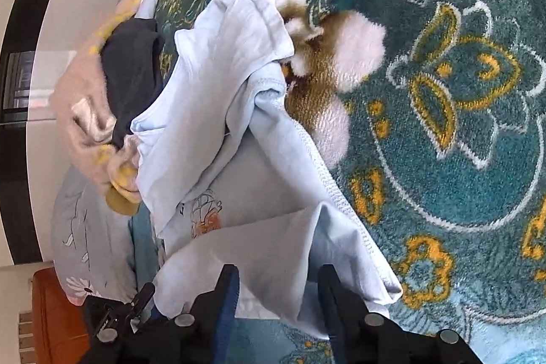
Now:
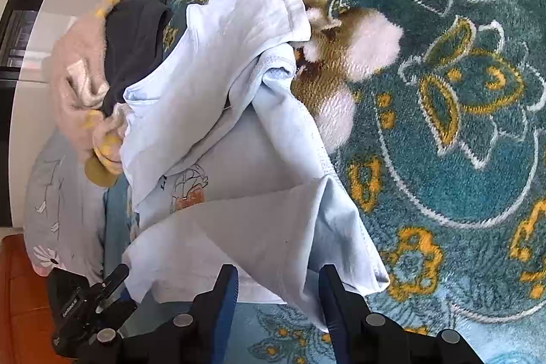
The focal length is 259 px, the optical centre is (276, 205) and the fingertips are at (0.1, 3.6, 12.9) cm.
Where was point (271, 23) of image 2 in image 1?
[253, 44]
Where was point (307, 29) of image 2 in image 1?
[289, 44]
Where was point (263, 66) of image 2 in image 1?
[252, 91]
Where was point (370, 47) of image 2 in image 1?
[355, 52]
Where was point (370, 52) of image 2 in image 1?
[356, 58]
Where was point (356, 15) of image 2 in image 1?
[337, 20]
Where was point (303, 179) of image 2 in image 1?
[307, 199]
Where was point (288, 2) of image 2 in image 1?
[266, 18]
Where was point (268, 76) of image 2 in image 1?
[260, 98]
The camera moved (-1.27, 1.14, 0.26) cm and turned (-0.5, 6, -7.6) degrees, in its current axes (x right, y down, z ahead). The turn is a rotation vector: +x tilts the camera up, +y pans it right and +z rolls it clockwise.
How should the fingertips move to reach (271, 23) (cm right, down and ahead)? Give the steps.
In image 1: (253, 44)
Lens distortion: large, but it has little effect on this depth
With the camera's turn undone = (253, 44) rotated by (0.5, -6, 7.6) degrees = (247, 36)
Shift in x = 247 - 271 = -24 px
Pixels from centre = 247 - 276 = -29 px
Depth = (focal length × move right - pixels from centre × move ahead) / shift = (259 × (-1.27) - (-29) × 0.26) / (-24) = (-328.93 - (-7.54)) / (-24) = -321.39 / (-24) = 13.4 cm
Right of the camera ≈ -0.3 cm
Down from the camera ≈ -11.5 cm
From the fingertips = (right, down, depth) - fingertips = (-0.3, -11.5, 13.4) - (0.1, 3.6, 12.9) = (-0.4, -15.1, 0.5) cm
If I closed now, would that point be between the fingertips? no
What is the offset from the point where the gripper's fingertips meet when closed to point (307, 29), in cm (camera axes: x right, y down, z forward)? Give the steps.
In image 1: (289, 44)
Lens distortion: large, but it has little effect on this depth
With the camera's turn undone = (289, 44) rotated by (0.5, -6, 7.6) degrees = (283, 43)
Shift in x = 283 - 307 = -24 px
Pixels from centre = 283 - 276 = 7 px
Depth = (focal length × move right - pixels from centre × move ahead) / shift = (259 × (-1.27) - 7 × 0.26) / (-24) = (-328.93 - 1.82) / (-24) = -330.75 / (-24) = 13.8 cm
Right of the camera ≈ 2.0 cm
Down from the camera ≈ -11.3 cm
From the fingertips = (right, down, depth) - fingertips = (2.0, -11.3, 13.8) - (0.1, 3.6, 12.9) = (1.9, -14.9, 0.9) cm
If I closed now, would that point be between the fingertips? no
